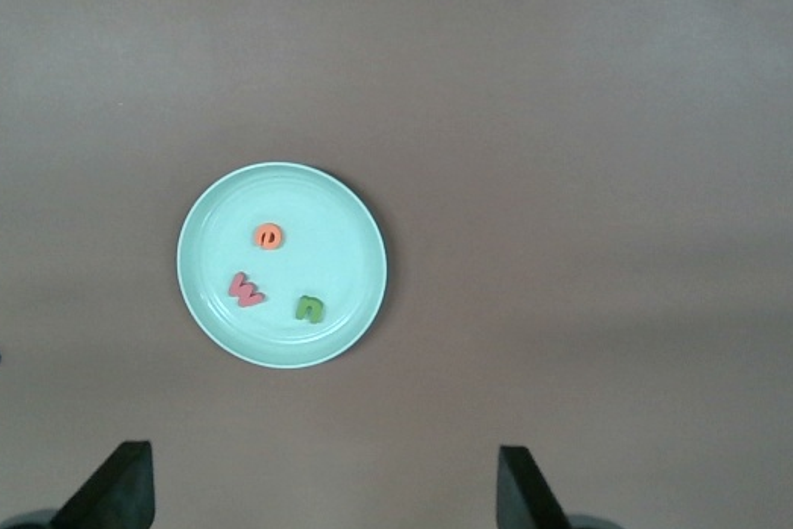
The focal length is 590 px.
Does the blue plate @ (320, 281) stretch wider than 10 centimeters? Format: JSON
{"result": true}
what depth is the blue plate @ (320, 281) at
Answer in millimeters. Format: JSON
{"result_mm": 566}
